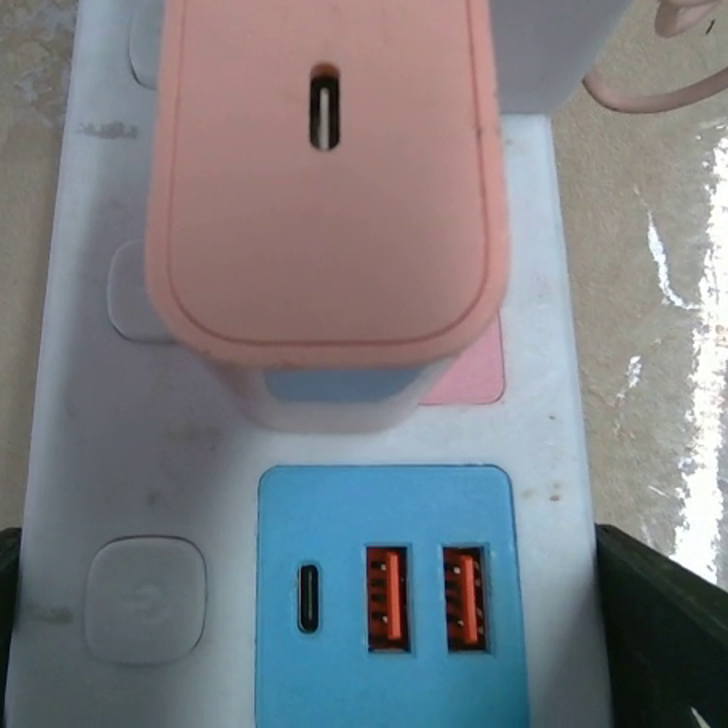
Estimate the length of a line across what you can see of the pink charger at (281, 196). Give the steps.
Actual size ≈ 2.9 cm
Endpoints: (151, 196), (504, 196)
Size in the image = 504 - 151 = 353 px
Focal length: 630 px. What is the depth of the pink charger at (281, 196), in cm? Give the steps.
Depth = focal length * actual size / size in the image = 630 * 2.9 / 353 = 5.2 cm
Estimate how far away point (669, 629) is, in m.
0.068
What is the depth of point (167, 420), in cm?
8.6
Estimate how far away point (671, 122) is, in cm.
14.9
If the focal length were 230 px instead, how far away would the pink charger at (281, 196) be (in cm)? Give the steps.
Depth = focal length * actual size / size in the image = 230 * 2.9 / 353 = 1.9 cm
